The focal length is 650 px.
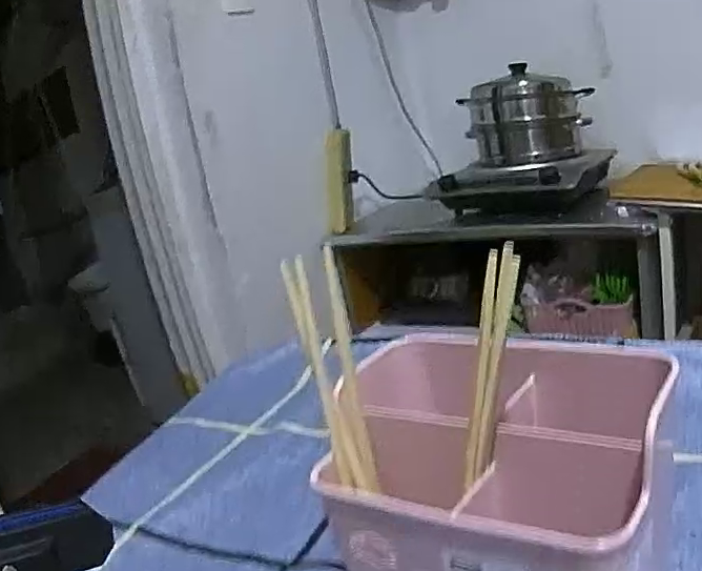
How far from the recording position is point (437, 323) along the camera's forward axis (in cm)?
148.7

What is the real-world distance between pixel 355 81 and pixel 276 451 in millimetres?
1210

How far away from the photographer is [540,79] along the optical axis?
1282 millimetres

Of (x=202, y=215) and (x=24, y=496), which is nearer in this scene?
(x=202, y=215)

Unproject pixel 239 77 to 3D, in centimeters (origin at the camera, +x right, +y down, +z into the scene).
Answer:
(-24.0, -44.2, 130.0)

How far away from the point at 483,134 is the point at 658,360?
118.5 cm

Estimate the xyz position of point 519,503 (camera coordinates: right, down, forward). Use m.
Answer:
(0.072, 0.092, 0.259)

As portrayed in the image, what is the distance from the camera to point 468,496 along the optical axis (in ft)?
0.830

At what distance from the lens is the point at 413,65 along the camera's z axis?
1.758 metres

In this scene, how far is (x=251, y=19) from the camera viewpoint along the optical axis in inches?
51.80

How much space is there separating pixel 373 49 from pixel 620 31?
0.612 metres

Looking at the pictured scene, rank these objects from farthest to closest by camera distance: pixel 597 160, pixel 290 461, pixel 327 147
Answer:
1. pixel 327 147
2. pixel 597 160
3. pixel 290 461

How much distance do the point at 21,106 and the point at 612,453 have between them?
3306 mm

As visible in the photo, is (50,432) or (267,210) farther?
(50,432)

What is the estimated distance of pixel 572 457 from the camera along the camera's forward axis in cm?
23.9

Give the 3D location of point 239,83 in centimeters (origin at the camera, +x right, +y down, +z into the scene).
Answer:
(-23.9, -42.7, 129.8)

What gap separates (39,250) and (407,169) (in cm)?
250.1

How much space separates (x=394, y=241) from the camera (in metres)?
1.380

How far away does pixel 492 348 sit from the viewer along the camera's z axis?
241mm

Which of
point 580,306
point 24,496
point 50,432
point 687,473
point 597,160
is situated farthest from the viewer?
point 50,432

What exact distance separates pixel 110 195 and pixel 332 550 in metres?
1.716

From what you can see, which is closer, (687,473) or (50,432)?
(687,473)

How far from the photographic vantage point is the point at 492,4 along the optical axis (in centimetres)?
157.2
